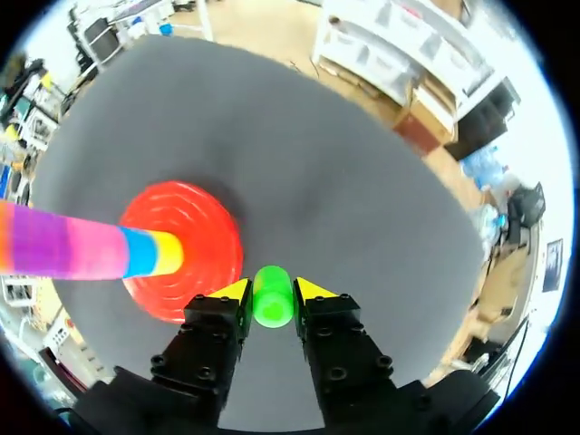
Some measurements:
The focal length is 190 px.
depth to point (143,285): 18.0 centimeters
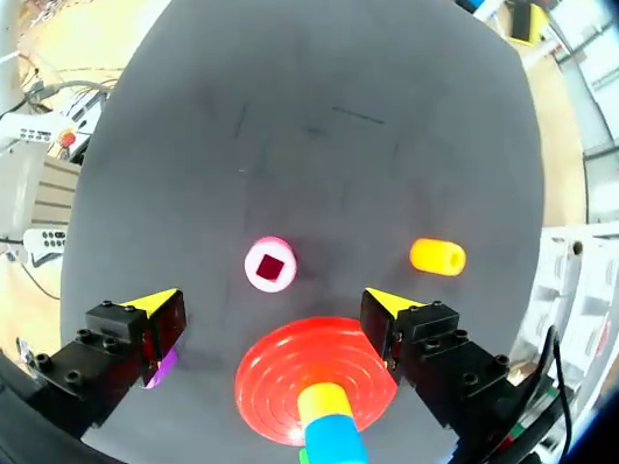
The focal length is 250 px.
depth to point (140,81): 19.9 centimeters
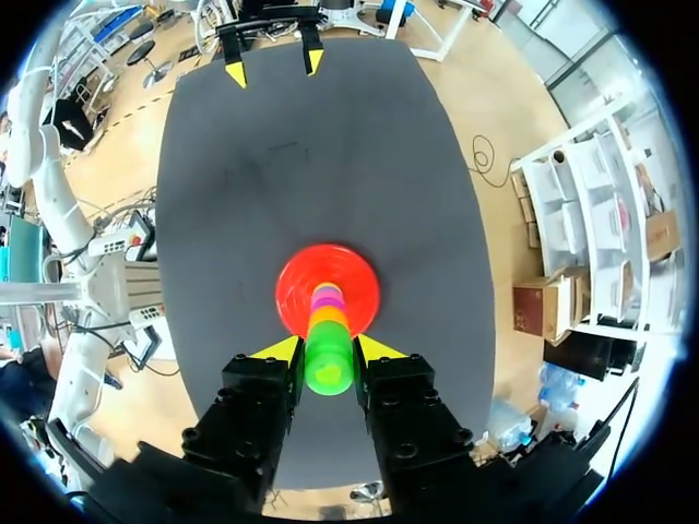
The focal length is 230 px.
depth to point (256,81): 40.8 centimeters
